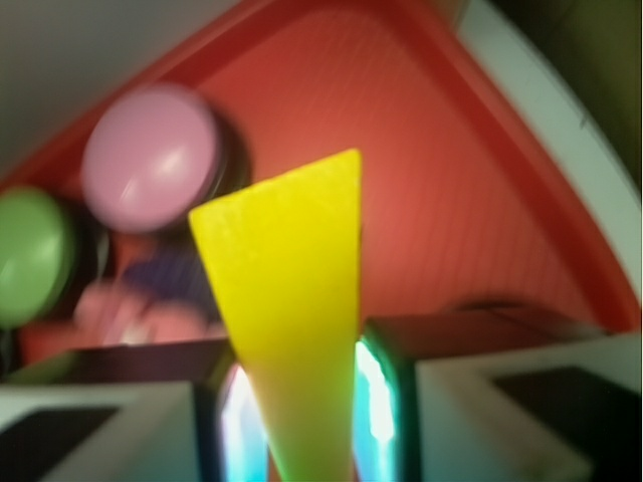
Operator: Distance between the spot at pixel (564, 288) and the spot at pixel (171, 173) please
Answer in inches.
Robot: 7.7
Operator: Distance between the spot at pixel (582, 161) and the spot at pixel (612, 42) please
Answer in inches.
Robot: 2.5
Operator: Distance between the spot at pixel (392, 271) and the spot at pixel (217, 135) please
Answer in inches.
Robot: 4.2
